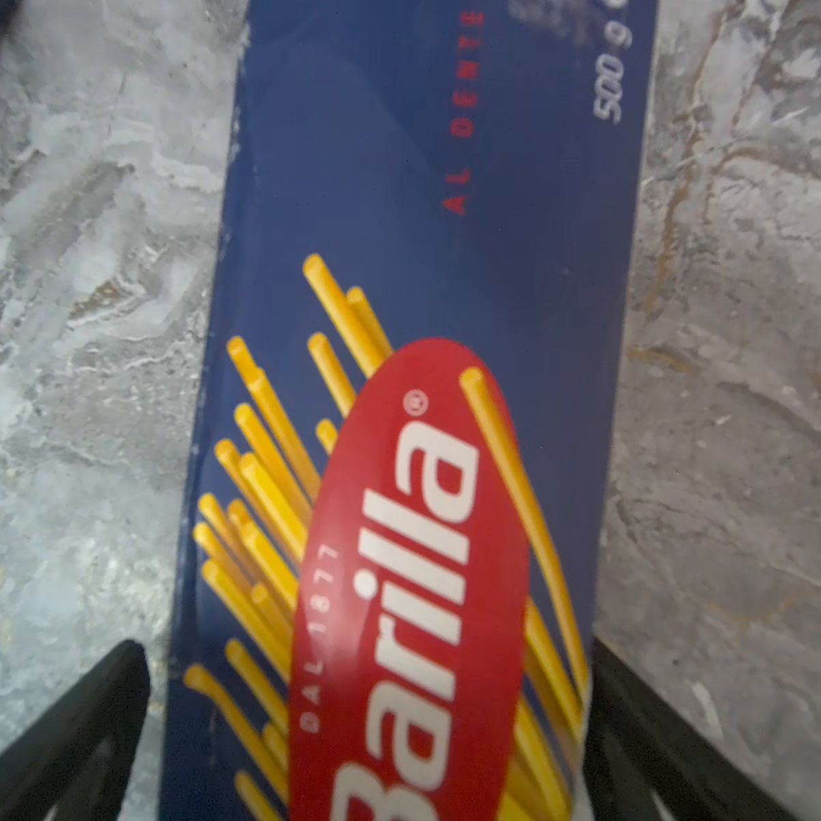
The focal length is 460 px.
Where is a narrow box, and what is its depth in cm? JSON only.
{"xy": [436, 178], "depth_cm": 7.0}
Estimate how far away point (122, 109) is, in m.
0.110
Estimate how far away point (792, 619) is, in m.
0.105
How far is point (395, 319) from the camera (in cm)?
6.8
